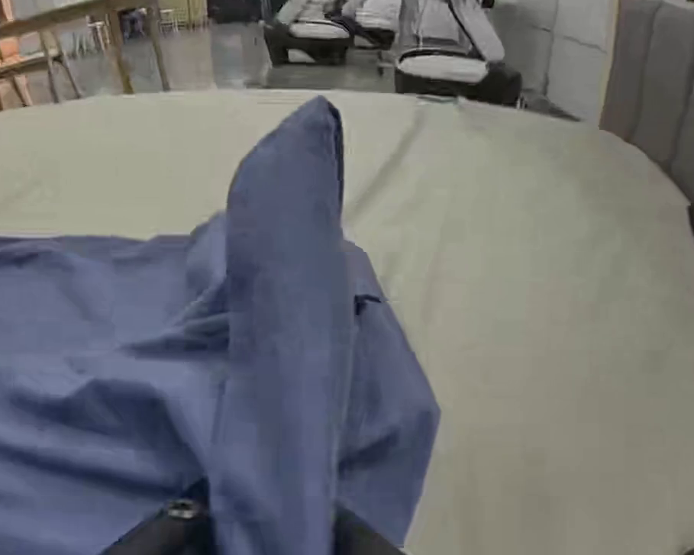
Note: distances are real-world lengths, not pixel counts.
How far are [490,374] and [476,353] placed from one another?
0.02 m

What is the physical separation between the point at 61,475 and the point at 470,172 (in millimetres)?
583

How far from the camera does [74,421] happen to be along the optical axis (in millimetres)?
164

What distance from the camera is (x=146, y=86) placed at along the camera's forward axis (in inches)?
124.57

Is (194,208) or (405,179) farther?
(405,179)

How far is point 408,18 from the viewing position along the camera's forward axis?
3.60 meters

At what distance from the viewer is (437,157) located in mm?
628

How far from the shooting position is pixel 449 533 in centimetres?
21.3

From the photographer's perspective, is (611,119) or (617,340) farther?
(611,119)

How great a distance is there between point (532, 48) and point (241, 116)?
9.875ft

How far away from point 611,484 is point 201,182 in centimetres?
52.3

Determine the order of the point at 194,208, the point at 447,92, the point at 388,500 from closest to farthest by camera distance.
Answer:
the point at 388,500, the point at 194,208, the point at 447,92

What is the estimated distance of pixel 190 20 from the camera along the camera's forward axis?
6.50m

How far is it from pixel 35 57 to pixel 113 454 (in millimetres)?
3281

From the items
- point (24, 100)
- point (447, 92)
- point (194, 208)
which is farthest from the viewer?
point (24, 100)

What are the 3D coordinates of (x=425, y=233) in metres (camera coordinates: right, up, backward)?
(0.083, 0.046, -0.452)

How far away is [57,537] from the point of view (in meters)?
0.13

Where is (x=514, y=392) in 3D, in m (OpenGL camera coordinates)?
(0.123, -0.080, -0.295)

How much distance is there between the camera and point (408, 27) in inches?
148.14

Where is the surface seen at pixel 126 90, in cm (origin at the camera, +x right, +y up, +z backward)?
(-93.0, 84.7, -162.5)

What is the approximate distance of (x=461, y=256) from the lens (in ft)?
1.39

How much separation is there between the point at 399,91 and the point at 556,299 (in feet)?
7.37

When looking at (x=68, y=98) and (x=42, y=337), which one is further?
(x=68, y=98)
